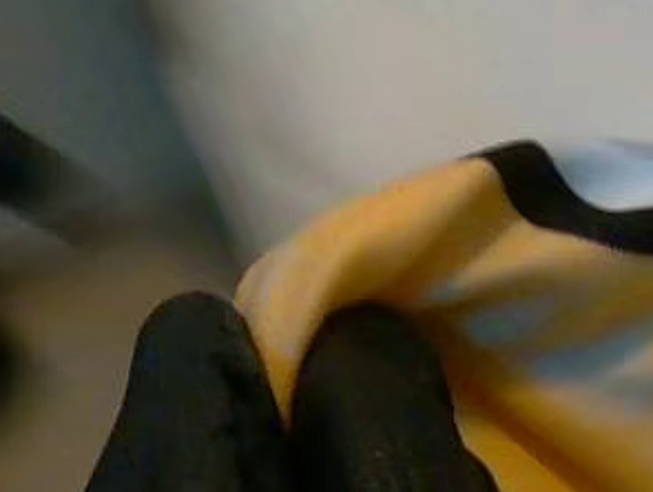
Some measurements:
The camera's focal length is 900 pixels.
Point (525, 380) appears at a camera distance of 3.7 inches.
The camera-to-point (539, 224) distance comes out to 3.6 inches.
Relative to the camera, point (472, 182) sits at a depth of 3.5 inches.
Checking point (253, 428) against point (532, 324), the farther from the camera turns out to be point (532, 324).
